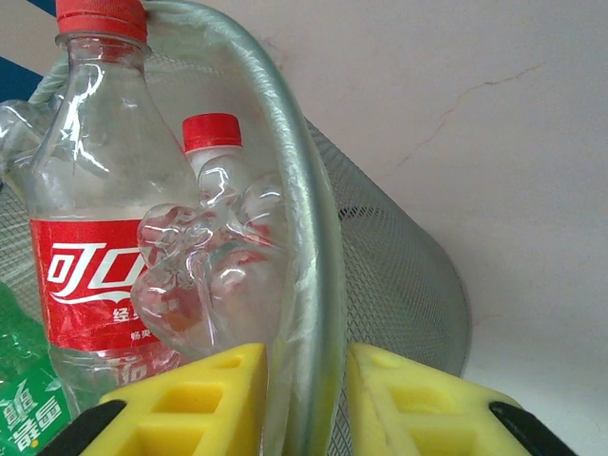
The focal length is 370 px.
How far ahead, along the approach direction, is the crumpled bottle near column 214, row 266 from the gripper fingers?
Answer:
5.3 centimeters from the fingertips.
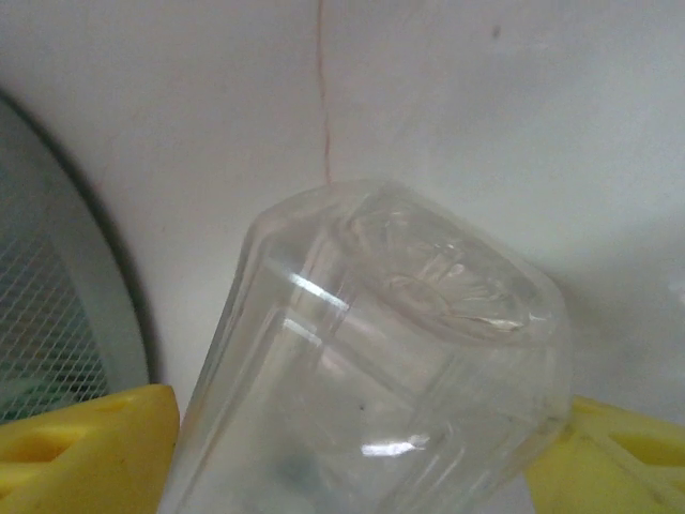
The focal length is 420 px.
How far ahead, along the approach direction, is the bin near column 43, row 322 from the gripper fingers?
Answer:
4.6 centimeters from the fingertips.
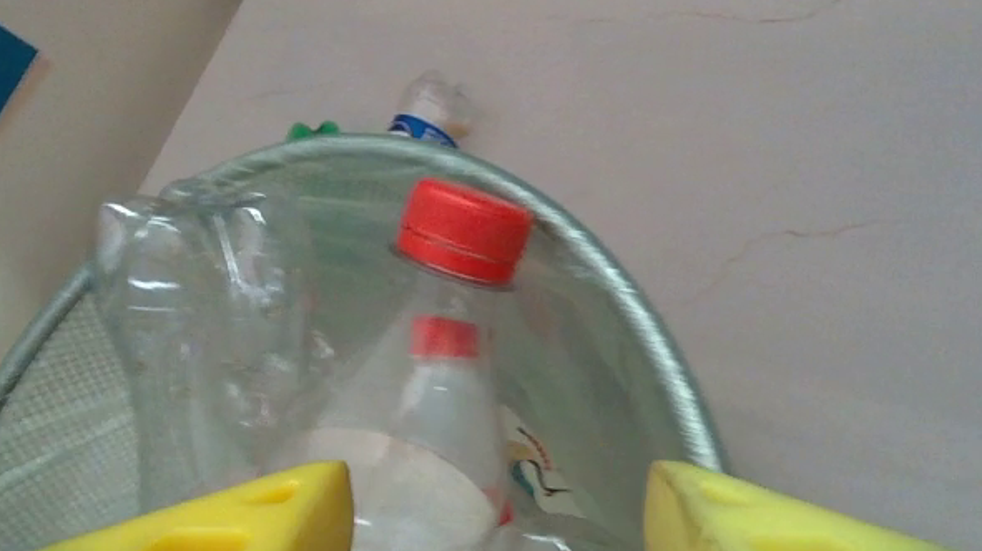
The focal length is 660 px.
How far ahead, along the approach direction, is the red-capped bottle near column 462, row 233 from the gripper fingers?
Answer:
6.2 centimeters from the fingertips.
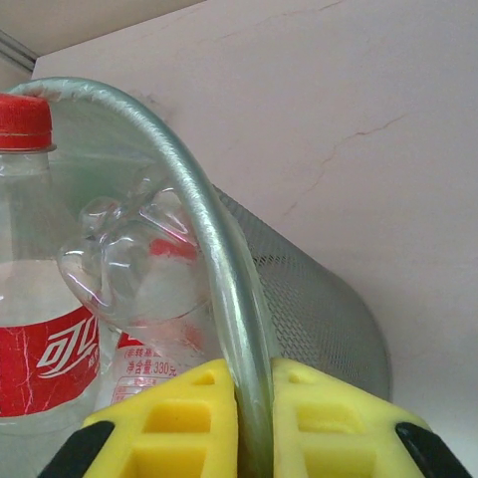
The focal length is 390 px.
How far ahead, along the approach direction, is the red-capped bottle near column 7, row 298 from the gripper fingers?
Answer:
5.4 centimeters from the fingertips.
